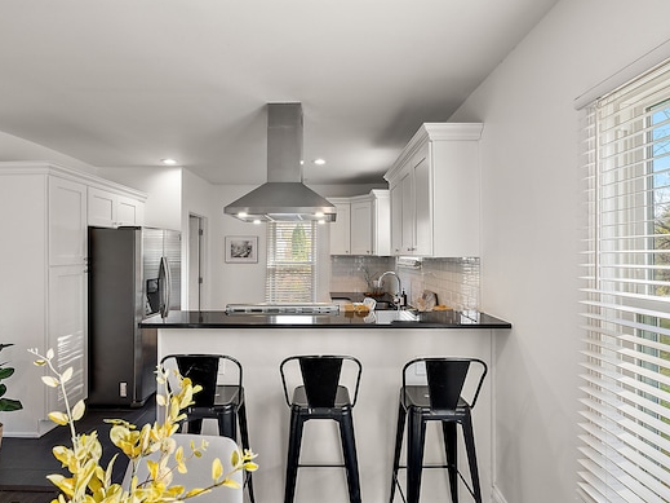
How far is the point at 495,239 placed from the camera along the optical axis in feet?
8.32

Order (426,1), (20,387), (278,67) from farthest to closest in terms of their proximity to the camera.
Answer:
(20,387) → (278,67) → (426,1)

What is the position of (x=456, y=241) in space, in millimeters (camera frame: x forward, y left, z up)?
(2766, -778, 65)

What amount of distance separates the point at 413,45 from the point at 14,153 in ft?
11.9

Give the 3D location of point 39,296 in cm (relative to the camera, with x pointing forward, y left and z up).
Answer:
(336, 239, -37)

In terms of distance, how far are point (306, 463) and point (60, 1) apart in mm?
2670

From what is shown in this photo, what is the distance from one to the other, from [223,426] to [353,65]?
208 cm

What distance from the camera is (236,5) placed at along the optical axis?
6.05 feet

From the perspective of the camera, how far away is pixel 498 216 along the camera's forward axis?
2.47 meters

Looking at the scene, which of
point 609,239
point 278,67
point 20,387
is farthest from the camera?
point 20,387

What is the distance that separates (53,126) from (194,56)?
197cm

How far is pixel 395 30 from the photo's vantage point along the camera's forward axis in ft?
6.76

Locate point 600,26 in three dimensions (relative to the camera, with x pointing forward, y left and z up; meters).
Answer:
(1.58, -0.96, 0.81)

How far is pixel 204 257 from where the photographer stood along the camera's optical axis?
609cm

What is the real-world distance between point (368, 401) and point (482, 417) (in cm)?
70

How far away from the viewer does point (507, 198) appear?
2.34 meters

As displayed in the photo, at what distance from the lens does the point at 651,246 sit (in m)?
1.44

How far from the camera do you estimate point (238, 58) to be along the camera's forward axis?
7.66 ft

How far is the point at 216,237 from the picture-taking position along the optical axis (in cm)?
629

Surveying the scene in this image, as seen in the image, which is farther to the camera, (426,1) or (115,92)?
(115,92)

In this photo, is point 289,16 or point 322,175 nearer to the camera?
point 289,16

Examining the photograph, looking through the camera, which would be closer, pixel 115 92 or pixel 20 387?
pixel 115 92

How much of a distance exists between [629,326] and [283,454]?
2.00 m
